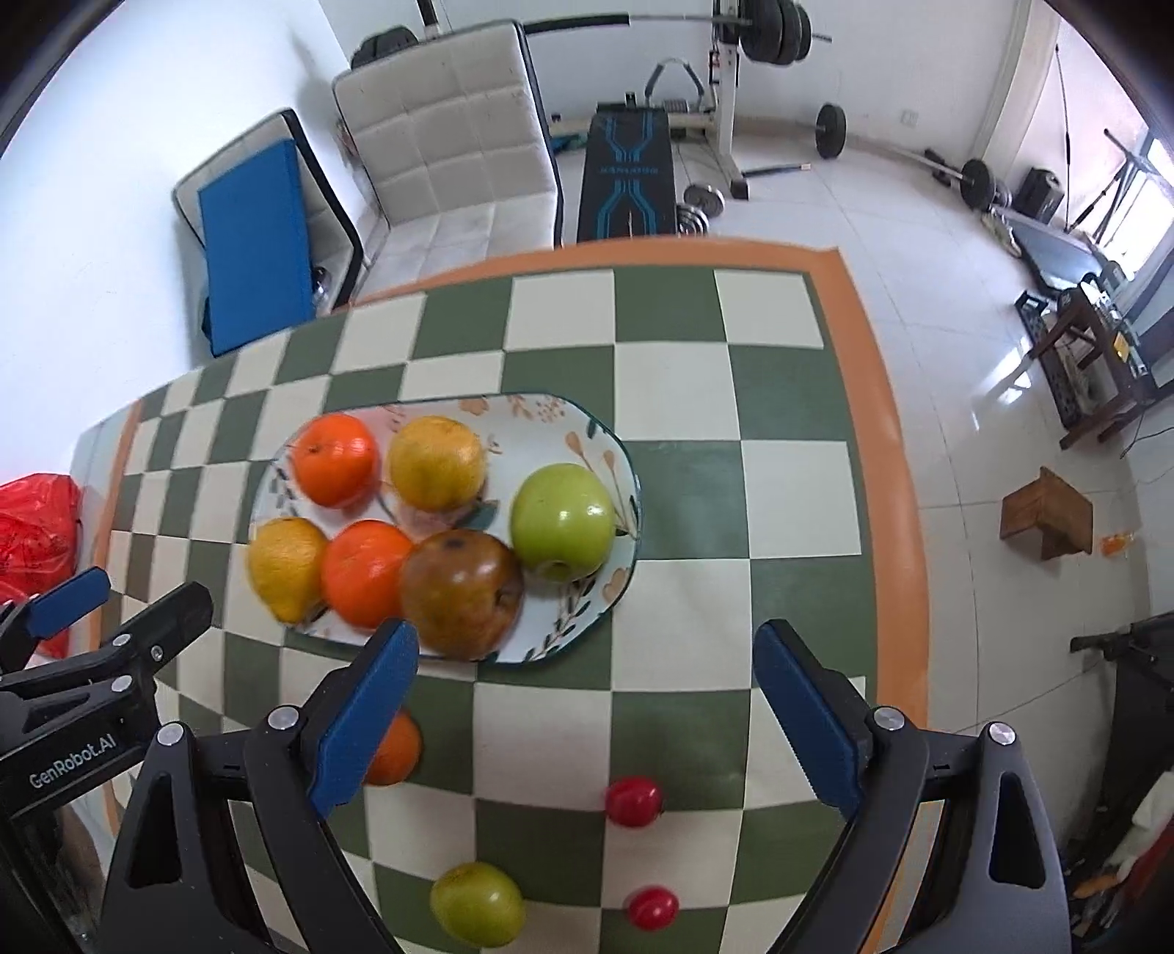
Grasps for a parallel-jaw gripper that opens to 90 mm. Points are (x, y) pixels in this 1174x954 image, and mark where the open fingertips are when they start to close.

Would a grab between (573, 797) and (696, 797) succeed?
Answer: Yes

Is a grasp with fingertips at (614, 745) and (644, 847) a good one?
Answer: Yes

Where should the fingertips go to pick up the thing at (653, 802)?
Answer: [[588, 800], [680, 793]]

